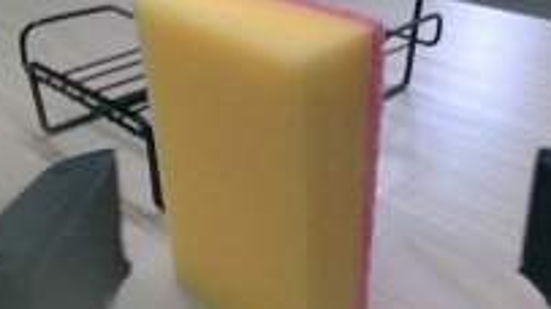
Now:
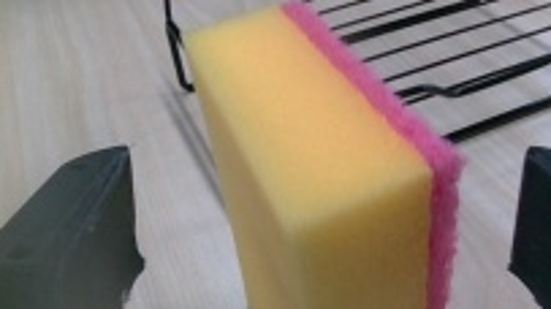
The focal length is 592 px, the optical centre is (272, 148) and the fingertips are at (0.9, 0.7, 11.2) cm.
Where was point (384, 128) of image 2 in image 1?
[329, 16]
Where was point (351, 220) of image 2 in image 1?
[330, 62]
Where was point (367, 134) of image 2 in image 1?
[320, 19]
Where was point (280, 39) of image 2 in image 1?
out of view
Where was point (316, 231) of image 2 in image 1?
[312, 68]
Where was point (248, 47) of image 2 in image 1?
out of view
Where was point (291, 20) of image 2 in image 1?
out of view
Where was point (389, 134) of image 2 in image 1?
[334, 18]
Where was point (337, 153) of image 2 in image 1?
[307, 27]
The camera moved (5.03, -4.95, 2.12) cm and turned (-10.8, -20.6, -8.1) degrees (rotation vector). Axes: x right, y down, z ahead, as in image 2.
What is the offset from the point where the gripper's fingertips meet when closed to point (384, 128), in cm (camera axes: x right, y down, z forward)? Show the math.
Match in image 1: (329, 16)
Lens distortion: small
With the camera's turn undone = (329, 16) rotated by (10.8, 20.6, 8.1) degrees = (606, -104)
Disparity in y = -104 - 128 = -232 px
Pixels from centre = -104 - 148 = -252 px
Depth = (focal length * move down - pixels from centre * move ahead) / disparity = (592 * (-4.95) - (-252) * 2.12) / (-232) = (-2930.4 - (-534.24)) / (-232) = -2396.16 / (-232) = 10.3 cm
Right of the camera = (x - centre x) * depth / focal length = (384 - 272) * 10.3 / 592 = 1.9 cm
Down from the camera = (y - centre y) * depth / focal length = (128 - 148) * 10.3 / 592 = -0.3 cm
Offset = (right, down, depth) - fingertips = (1.9, -0.3, 10.3) - (0.9, 0.7, 11.2) = (1.0, -1.0, -0.9) cm
Between the fingers? maybe
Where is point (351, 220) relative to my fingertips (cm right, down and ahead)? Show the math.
Match in image 1: (330, 62)
Lens distortion: small
With the camera's turn undone = (330, 62) rotated by (10.8, 20.6, 8.1) degrees = (595, -47)
Disparity in y = -47 - 220 = -267 px
Pixels from centre = -47 - 148 = -195 px
Depth = (focal length * move down - pixels from centre * move ahead) / disparity = (592 * (-4.95) - (-195) * 2.12) / (-267) = (-2930.4 - (-413.4)) / (-267) = -2517 / (-267) = 9.4 cm
Right of the camera = (x - centre x) * depth / focal length = (351 - 272) * 9.4 / 592 = 1.3 cm
Down from the camera = (y - centre y) * depth / focal length = (220 - 148) * 9.4 / 592 = 1.1 cm
Offset = (right, down, depth) - fingertips = (1.3, 1.1, 9.4) - (0.9, 0.7, 11.2) = (0.4, 0.4, -1.8) cm
Between the fingers? yes
